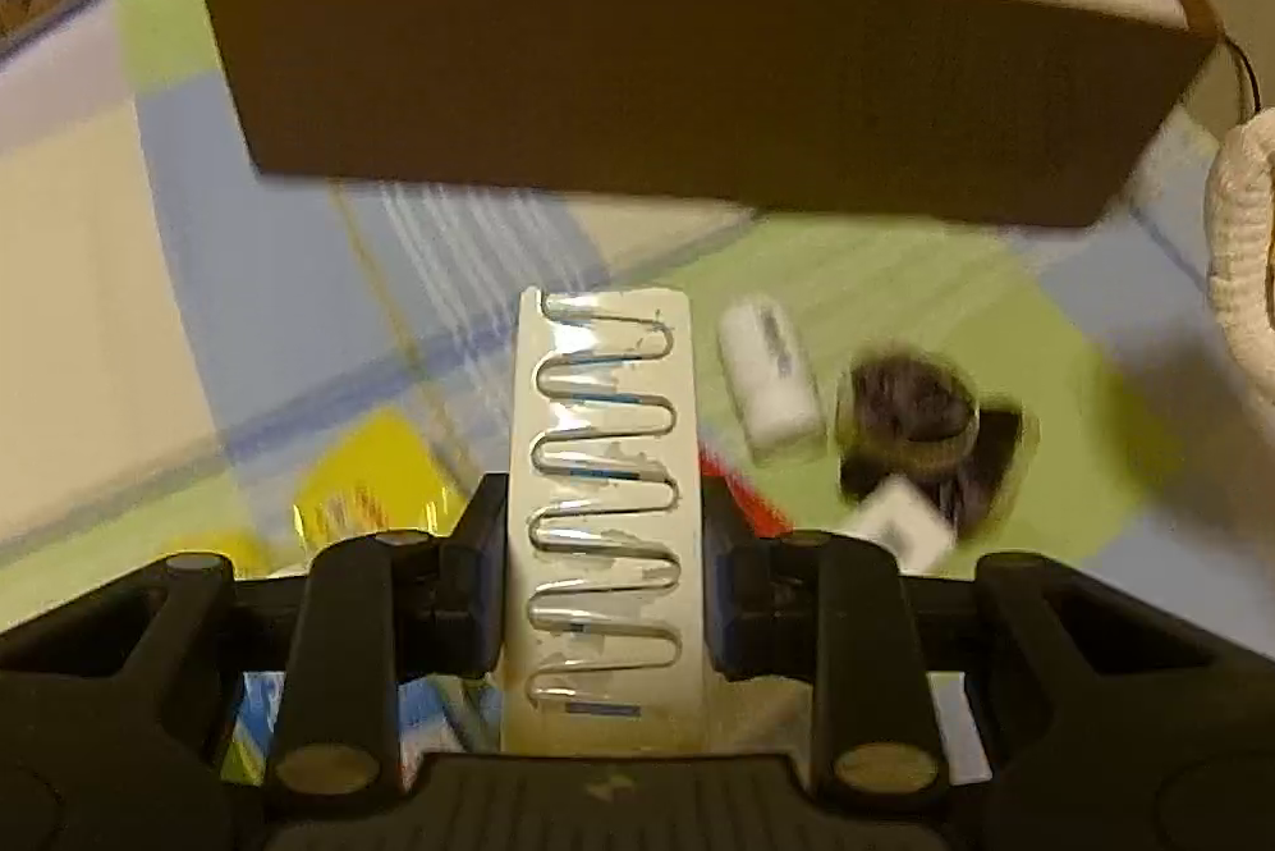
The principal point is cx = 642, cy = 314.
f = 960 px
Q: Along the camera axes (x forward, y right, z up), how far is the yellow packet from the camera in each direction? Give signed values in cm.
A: (26.6, -7.3, -5.7)
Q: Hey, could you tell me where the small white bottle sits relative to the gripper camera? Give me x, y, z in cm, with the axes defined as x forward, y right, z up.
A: (30.1, 4.9, -2.3)
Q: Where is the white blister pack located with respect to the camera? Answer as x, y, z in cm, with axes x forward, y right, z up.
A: (12.7, -0.2, -2.4)
